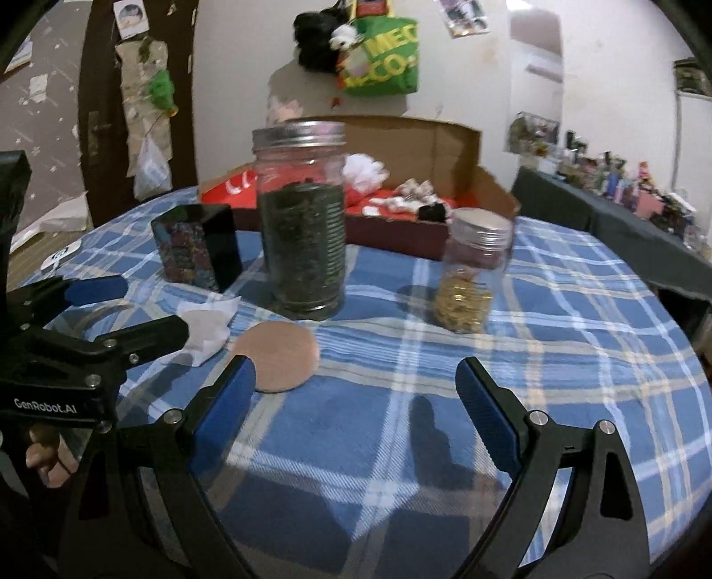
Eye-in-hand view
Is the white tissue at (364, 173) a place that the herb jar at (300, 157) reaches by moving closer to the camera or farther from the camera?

farther

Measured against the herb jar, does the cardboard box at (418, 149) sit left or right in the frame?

right

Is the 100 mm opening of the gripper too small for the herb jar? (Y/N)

N

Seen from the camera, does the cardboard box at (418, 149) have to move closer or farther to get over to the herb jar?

closer

